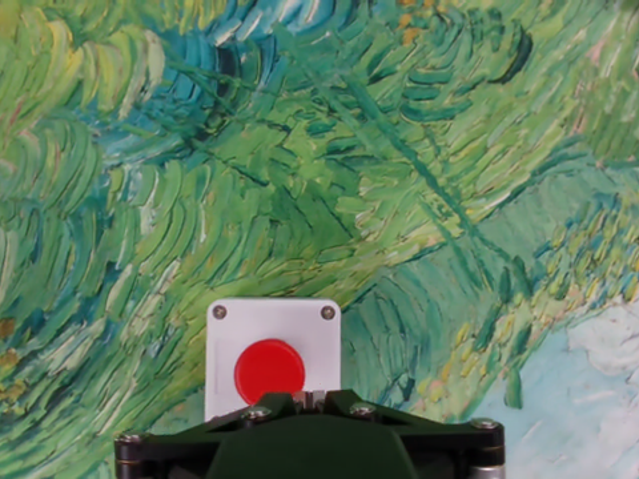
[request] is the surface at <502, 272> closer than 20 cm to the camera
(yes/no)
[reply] no
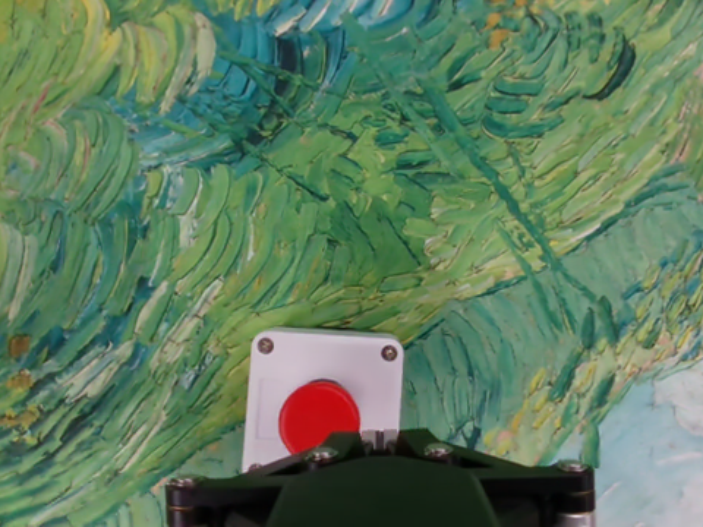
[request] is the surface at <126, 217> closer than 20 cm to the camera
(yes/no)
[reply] no
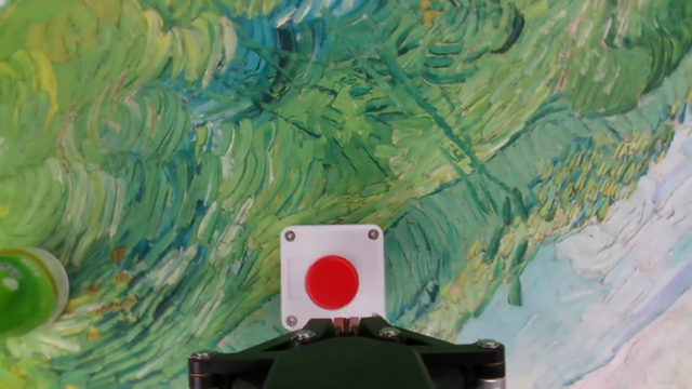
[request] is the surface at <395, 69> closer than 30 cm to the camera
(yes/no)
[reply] no
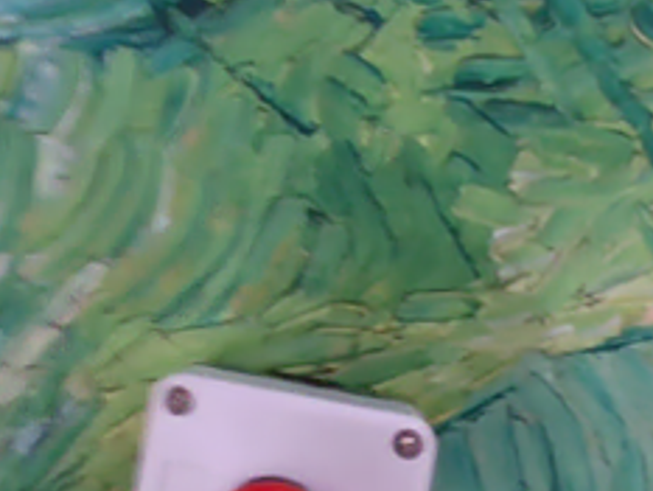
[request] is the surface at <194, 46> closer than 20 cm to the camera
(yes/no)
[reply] no
